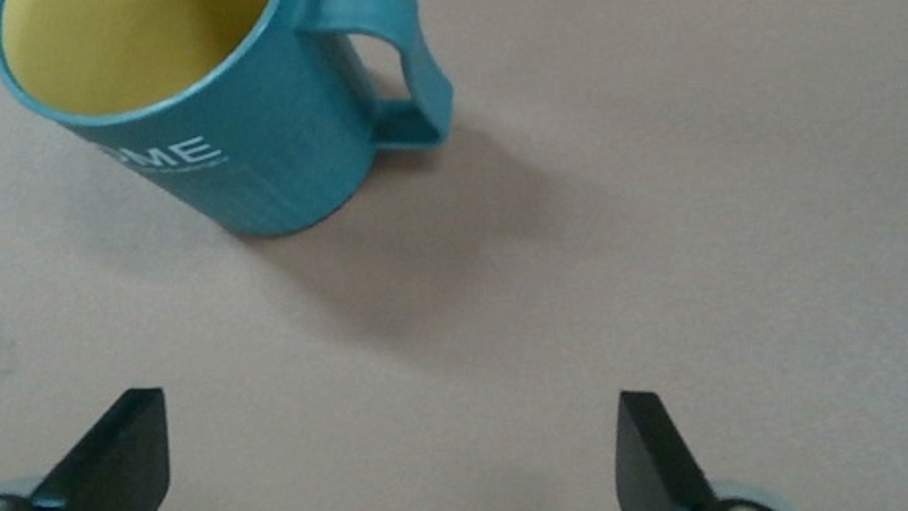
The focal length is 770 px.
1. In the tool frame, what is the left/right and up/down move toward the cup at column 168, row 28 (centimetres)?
left: 8.2 centimetres, up: 9.3 centimetres
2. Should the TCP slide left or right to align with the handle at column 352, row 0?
left
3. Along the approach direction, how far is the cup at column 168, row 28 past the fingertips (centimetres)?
approx. 10.3 centimetres
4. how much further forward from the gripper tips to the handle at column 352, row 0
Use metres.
approx. 0.034 metres
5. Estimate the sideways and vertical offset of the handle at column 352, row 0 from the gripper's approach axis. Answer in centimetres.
left: 1.2 centimetres, up: 9.6 centimetres
